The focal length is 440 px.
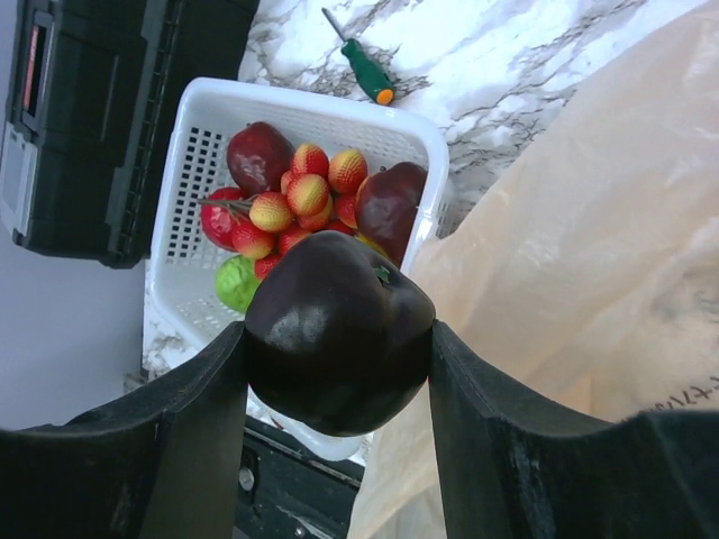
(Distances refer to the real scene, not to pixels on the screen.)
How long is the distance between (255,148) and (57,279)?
1.579 feet

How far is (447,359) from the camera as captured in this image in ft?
0.343

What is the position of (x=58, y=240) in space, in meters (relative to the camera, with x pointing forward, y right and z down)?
(0.513, -0.357, -0.037)

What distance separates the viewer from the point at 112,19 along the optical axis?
0.454m

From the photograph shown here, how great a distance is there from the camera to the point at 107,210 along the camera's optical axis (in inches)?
20.86

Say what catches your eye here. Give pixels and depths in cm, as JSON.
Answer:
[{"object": "plastic bag", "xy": [584, 280], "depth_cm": 15.8}, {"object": "white perforated basket", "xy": [185, 191], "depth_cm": 50.4}, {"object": "green screwdriver", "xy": [365, 69], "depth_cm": 42.3}, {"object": "dark purple fake fruit", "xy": [337, 331], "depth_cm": 11.6}]

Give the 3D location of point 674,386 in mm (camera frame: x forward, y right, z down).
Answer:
(283, 203, 75)

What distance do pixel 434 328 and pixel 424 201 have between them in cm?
16.4

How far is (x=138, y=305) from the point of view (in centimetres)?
80.4

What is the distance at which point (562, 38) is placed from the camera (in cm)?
32.9

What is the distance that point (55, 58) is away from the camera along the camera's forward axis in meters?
0.442

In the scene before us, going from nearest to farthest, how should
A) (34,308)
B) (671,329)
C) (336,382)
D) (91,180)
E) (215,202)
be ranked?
(336,382)
(671,329)
(215,202)
(91,180)
(34,308)

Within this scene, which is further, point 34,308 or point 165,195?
point 34,308

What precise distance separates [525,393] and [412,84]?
38.5 cm

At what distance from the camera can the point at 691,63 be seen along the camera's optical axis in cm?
16.2

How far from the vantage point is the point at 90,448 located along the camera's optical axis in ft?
0.164

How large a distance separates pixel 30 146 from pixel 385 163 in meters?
0.399

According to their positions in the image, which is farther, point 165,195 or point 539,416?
point 165,195
